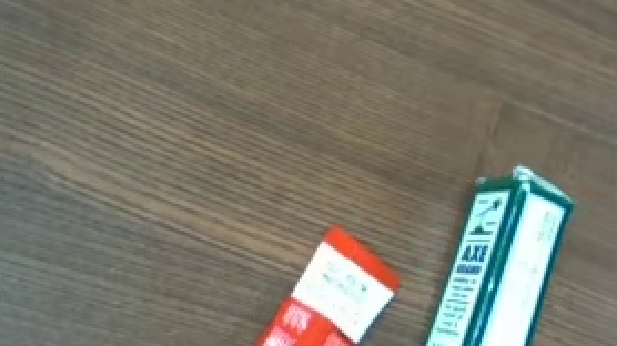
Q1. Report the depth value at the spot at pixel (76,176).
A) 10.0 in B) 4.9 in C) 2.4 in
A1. A

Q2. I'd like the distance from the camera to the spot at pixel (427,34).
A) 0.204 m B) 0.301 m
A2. B

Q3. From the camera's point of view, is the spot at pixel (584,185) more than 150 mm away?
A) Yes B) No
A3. A

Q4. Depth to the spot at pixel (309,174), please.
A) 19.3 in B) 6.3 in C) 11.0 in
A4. C

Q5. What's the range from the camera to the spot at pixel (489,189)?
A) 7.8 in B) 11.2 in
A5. B

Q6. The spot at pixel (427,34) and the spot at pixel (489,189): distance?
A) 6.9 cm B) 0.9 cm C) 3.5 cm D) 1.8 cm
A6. A

